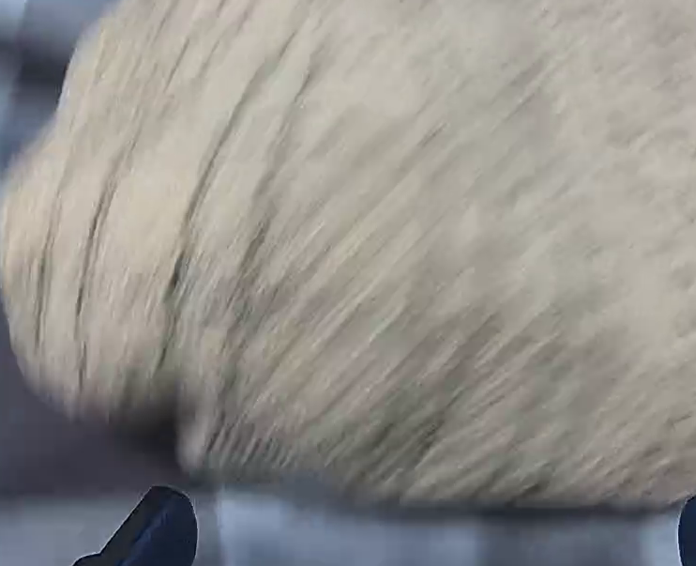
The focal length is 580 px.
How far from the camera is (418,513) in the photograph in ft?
0.503

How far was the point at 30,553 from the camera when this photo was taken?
0.131m

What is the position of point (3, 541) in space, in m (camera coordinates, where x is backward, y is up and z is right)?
(-0.130, -0.069, -0.100)

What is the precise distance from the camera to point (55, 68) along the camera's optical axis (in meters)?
0.178

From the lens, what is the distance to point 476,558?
15.2cm

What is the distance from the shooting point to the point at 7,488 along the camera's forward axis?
0.136 m

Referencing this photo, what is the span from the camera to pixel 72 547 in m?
0.134

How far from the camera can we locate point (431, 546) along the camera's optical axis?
15.1 centimetres

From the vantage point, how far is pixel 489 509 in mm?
157

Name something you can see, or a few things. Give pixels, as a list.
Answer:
- cream knitted garment (477, 199)
